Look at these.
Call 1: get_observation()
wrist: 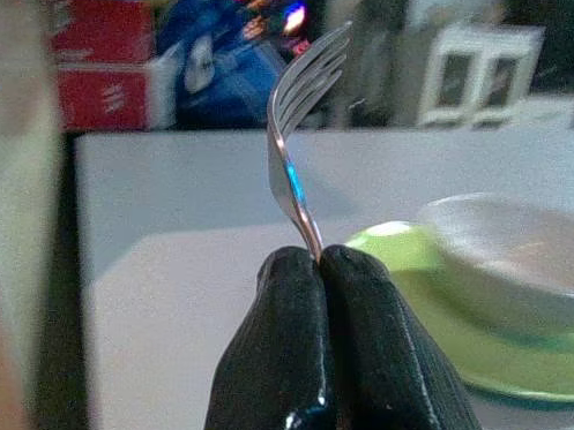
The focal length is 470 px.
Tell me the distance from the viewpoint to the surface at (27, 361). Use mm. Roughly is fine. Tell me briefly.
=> Estimated at 317 mm.
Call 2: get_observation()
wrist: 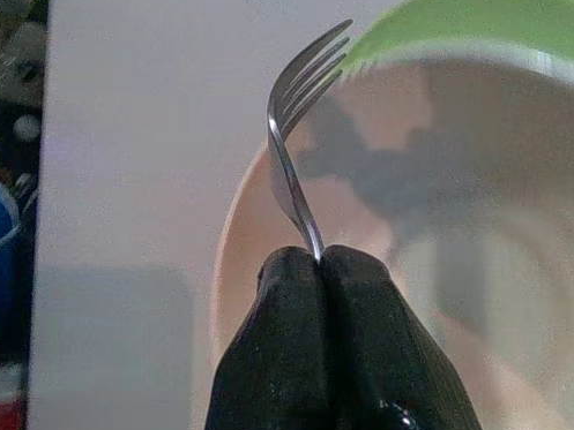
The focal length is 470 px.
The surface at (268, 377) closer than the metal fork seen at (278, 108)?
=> Yes
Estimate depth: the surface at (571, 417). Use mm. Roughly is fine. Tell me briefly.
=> About 134 mm.
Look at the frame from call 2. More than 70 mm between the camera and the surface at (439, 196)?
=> Yes
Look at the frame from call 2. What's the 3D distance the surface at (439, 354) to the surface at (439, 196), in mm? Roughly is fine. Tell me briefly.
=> Just about 102 mm.
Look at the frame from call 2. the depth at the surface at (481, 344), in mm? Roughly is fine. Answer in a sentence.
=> That's 153 mm.
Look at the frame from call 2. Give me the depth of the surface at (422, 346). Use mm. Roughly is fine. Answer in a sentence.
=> That's 66 mm.
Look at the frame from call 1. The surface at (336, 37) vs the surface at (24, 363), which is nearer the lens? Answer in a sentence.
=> The surface at (336, 37) is closest.
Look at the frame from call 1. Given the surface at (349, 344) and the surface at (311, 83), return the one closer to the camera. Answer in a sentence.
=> I'd say the surface at (349, 344).
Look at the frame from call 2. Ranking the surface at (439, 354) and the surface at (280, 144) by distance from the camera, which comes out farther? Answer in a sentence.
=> The surface at (280, 144) is more distant.
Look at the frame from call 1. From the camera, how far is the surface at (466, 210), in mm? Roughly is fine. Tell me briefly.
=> Close to 402 mm.
